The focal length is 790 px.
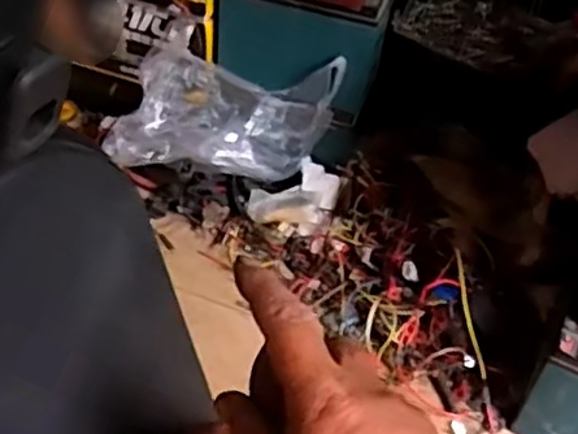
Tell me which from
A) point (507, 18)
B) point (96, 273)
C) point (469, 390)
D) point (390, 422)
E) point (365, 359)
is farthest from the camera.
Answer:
point (507, 18)

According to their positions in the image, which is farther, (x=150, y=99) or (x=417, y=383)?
(x=150, y=99)

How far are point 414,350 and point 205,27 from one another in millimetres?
547

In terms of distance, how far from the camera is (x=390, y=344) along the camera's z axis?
104.0cm

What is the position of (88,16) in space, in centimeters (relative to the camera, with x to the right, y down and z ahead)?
(-29.8, -29.9, 116.1)

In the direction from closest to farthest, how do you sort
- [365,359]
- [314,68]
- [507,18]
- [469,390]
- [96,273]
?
[365,359] → [96,273] → [469,390] → [314,68] → [507,18]

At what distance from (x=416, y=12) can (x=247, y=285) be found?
1.06m

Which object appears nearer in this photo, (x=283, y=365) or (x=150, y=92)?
(x=283, y=365)

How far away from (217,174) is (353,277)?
0.26 m

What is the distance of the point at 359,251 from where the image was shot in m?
1.15

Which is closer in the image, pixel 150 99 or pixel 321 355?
pixel 321 355

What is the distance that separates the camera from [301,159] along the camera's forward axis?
3.962 ft

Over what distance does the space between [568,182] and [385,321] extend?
30.0 centimetres

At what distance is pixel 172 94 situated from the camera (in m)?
1.17

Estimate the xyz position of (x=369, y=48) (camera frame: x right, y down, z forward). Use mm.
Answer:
(114, -238, 1111)

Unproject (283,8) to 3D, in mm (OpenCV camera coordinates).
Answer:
(-8, -302, 1136)

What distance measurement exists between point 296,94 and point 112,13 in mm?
307

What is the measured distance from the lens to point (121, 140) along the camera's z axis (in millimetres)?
1201

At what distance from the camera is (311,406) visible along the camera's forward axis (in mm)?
317

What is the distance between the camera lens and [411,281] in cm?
106.9

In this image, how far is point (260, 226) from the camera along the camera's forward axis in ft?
3.88

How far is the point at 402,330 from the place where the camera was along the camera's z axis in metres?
1.04

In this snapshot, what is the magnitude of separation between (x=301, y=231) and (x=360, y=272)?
0.12 m
